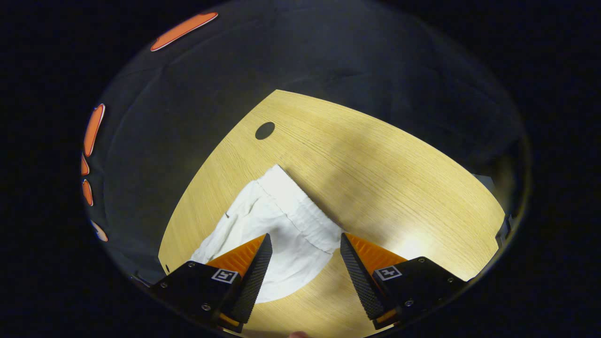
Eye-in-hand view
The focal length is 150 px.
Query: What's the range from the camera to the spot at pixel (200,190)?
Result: I'd say 13.6in.
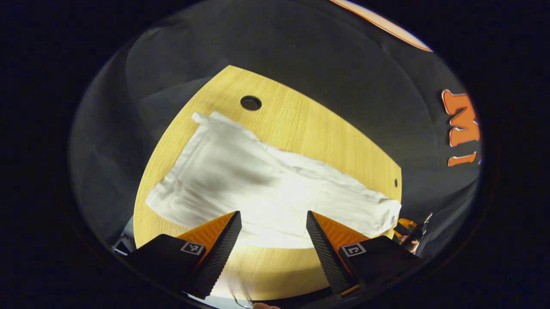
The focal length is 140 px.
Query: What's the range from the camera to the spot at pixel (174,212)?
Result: I'd say 7.6in.
